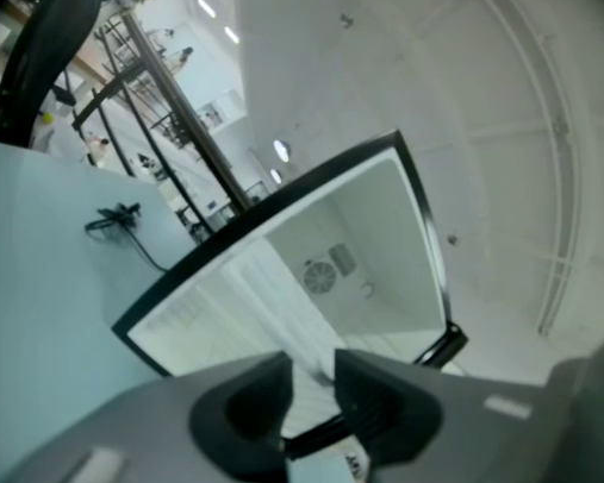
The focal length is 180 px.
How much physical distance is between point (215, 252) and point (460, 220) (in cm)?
254.0

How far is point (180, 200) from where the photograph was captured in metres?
3.82

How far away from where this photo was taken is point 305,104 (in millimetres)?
2644

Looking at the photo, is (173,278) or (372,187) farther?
(372,187)

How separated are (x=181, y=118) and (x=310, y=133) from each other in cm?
282.4

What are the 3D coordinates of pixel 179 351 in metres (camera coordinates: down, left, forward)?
(0.154, 0.180, 0.202)

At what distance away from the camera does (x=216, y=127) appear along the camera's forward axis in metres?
3.86

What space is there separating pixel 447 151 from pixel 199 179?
5.09 meters

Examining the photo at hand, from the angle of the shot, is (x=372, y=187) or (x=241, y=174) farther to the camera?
(x=241, y=174)

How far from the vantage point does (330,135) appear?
274.2 centimetres

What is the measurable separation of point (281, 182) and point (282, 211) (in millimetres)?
4866

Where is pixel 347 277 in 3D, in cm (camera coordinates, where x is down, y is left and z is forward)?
(9.0, -11.3, 42.9)

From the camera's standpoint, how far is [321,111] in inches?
100.23

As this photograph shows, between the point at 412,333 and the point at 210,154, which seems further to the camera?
the point at 210,154

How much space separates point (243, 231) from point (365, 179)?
20.0 cm

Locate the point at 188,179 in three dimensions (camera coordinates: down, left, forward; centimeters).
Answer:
(-161.0, 281.8, 404.2)

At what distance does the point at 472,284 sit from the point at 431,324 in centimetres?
273.9

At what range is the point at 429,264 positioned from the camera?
0.23 metres

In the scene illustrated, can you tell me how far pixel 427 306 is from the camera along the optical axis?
287 millimetres

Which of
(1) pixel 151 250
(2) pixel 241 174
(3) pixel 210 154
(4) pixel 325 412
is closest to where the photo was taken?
(4) pixel 325 412

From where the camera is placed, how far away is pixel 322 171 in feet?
0.59

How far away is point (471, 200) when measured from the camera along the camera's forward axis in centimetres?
149.2

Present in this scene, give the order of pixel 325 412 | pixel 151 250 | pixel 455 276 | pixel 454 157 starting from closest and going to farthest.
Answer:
1. pixel 325 412
2. pixel 151 250
3. pixel 454 157
4. pixel 455 276
